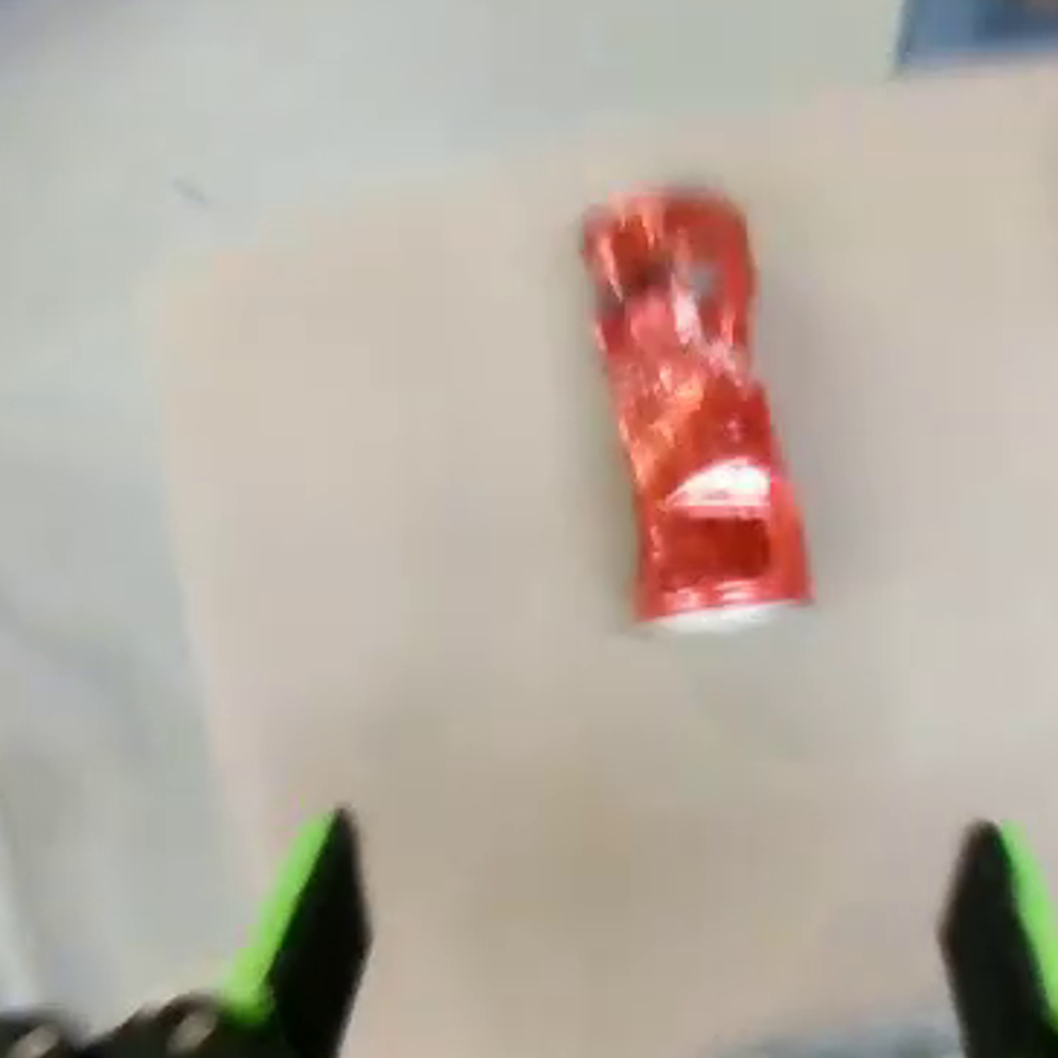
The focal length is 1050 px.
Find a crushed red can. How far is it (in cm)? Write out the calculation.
Position in the image: (664, 254)
Endpoints: (616, 420), (765, 397)
Span in the image = sqrt((765 - 616)^2 + (420 - 397)^2) = 151 px
Physical span: about 4.2 cm
Depth = focal length * physical span / span in the image = 1050 * 4.2 / 151 = 29.2 cm
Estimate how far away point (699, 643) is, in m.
0.323
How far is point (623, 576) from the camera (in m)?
0.326
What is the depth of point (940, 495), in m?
0.315
